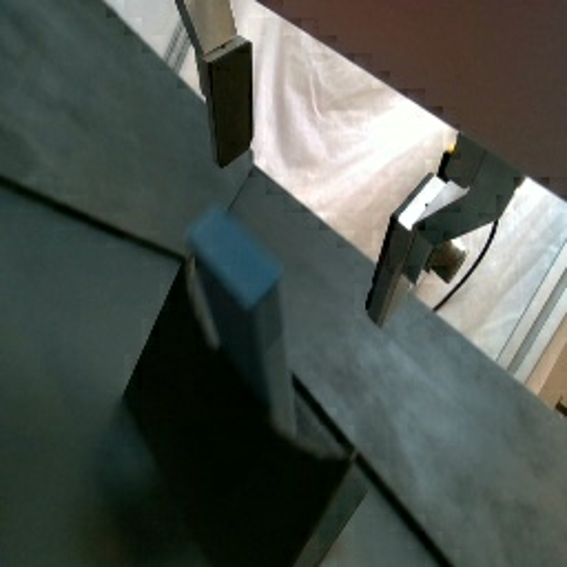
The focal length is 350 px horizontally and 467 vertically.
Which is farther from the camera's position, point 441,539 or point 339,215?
point 339,215

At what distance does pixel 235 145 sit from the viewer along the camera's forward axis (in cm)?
14.6

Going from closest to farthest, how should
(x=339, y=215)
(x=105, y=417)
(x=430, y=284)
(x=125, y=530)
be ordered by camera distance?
(x=125, y=530) < (x=105, y=417) < (x=430, y=284) < (x=339, y=215)

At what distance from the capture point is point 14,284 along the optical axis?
0.705 feet

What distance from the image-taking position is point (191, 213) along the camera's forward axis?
19.43 inches

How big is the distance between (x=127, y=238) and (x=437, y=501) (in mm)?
390

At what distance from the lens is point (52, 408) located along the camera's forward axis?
0.543ft

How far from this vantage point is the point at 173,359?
190mm

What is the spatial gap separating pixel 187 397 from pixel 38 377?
2.93 inches

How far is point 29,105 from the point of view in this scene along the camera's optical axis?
32.0 centimetres

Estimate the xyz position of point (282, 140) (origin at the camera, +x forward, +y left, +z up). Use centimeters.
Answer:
(76.8, -1.2, 24.1)

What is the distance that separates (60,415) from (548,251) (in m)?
0.59

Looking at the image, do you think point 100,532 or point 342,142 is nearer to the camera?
point 100,532

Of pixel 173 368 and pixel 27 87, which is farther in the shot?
pixel 27 87

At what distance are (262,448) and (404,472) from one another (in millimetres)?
244

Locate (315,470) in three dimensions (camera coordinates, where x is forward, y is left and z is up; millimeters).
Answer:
(141, -16, -56)

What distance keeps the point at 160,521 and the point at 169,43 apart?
100.3 cm

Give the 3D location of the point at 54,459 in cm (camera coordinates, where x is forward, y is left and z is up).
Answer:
(14.7, 9.5, -5.6)

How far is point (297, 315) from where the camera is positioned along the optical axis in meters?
0.45

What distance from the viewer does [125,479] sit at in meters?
0.16

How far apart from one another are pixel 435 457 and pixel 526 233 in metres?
0.32

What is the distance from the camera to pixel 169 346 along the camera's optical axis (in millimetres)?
193

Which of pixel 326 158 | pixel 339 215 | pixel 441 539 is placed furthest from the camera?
pixel 326 158
